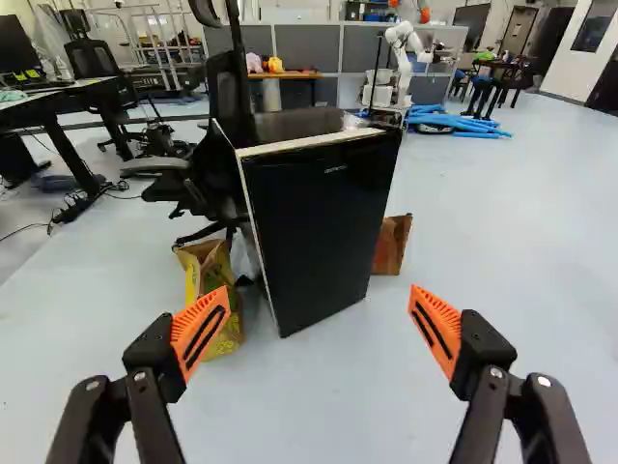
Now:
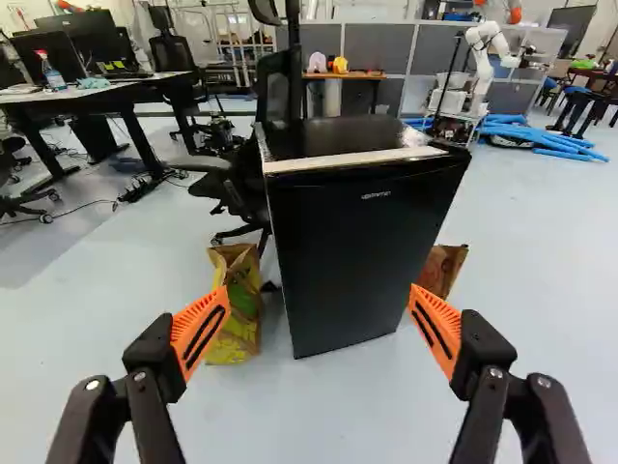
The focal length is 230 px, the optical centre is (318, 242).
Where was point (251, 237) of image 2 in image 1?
[217, 235]
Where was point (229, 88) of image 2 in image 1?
[157, 92]
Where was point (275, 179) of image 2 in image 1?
[251, 162]
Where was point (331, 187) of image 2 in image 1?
[298, 164]
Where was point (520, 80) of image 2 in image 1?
[435, 74]
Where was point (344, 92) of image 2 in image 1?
[282, 91]
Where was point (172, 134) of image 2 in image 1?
[100, 146]
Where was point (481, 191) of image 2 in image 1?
[416, 172]
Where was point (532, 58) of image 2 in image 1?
[442, 53]
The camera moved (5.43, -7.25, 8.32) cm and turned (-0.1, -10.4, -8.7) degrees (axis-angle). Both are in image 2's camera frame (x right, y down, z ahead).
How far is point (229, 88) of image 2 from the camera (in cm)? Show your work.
In image 1: (157, 92)
Lens distortion: small
With the camera's turn undone = (157, 92) rotated by (0.1, 10.4, 8.7) degrees = (234, 88)
Disparity in x = 234 - 229 = 5 px, too small to triangulate
Depth by eye ~ 500.4 cm
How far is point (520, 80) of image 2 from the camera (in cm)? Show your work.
In image 1: (435, 74)
Lens distortion: too large to triangulate
Depth by eye ~ 276.5 cm
